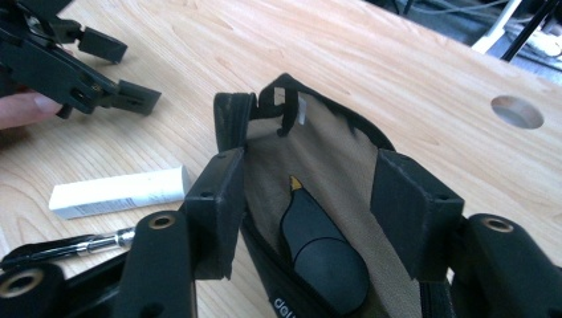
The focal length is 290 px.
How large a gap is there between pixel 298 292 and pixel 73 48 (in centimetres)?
36.6

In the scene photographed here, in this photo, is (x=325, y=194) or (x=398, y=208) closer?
(x=398, y=208)

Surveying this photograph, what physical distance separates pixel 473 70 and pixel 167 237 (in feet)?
1.289

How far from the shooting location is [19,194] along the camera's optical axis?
0.708ft

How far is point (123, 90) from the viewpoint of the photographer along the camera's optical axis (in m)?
0.235

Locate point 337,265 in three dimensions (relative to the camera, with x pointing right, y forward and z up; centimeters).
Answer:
(3.6, 18.1, -6.8)

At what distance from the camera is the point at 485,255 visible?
6.0cm

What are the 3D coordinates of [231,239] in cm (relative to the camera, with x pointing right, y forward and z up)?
(-1.5, 8.7, -2.4)

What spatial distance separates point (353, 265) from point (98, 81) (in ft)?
0.738

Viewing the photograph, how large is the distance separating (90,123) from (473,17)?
6.815ft

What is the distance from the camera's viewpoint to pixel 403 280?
0.613 ft

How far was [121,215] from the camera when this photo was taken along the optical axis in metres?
0.210

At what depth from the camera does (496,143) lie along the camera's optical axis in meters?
0.270

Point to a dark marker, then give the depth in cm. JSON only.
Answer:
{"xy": [321, 255], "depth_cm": 18.5}

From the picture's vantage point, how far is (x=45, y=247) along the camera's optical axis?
0.186m

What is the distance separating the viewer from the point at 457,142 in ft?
0.880

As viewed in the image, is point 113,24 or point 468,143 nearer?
point 468,143

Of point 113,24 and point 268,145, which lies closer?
point 268,145
